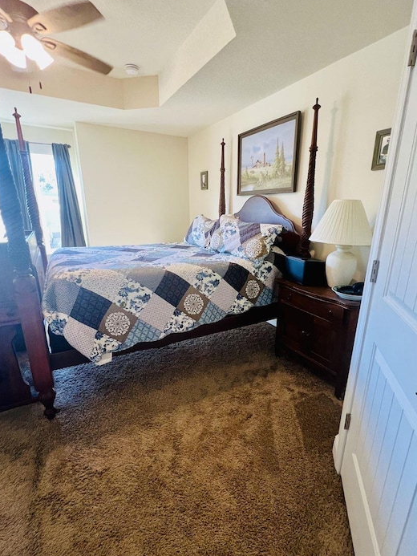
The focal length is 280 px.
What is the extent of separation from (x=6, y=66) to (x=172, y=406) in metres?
3.54

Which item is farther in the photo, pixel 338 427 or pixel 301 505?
pixel 338 427

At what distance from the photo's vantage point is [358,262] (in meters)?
2.06

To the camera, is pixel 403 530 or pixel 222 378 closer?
pixel 403 530

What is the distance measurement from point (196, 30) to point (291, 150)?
1202 millimetres

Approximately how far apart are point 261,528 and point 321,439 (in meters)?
0.60

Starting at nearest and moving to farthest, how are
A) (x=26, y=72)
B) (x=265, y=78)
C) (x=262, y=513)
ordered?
(x=262, y=513) → (x=265, y=78) → (x=26, y=72)

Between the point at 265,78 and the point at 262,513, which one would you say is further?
the point at 265,78

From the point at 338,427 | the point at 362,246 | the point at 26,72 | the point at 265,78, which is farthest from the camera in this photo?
the point at 26,72

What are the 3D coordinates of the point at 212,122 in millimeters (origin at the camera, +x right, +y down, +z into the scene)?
(77, -2065, 3824)

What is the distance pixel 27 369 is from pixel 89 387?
0.61 m

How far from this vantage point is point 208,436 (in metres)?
1.54

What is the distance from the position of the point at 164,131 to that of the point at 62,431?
4.07 meters

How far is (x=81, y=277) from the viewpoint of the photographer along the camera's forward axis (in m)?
1.80

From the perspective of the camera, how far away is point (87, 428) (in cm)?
163

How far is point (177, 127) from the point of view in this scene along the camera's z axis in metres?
4.10

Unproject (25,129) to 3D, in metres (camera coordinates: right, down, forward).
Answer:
(-2.56, -2.07, 4.19)

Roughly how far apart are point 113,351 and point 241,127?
9.41ft

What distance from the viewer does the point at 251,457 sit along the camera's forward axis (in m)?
1.38

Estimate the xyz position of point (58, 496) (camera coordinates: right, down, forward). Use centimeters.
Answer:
(-67, 98, 123)

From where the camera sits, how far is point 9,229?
1.52m

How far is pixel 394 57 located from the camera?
5.89ft

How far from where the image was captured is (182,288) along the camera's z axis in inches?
79.6
